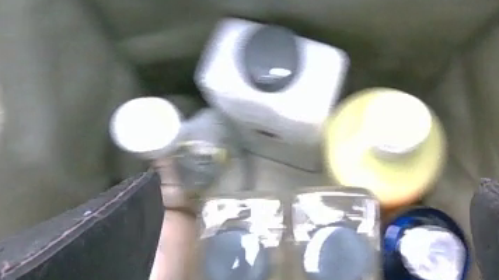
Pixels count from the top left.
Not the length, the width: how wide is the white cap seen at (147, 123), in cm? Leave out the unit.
3.7
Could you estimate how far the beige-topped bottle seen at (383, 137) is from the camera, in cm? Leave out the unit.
29.3
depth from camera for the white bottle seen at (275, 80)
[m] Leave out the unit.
0.291
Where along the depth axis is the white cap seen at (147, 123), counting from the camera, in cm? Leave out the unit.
29.3
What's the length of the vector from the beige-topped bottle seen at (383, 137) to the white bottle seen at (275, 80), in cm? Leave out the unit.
6.5
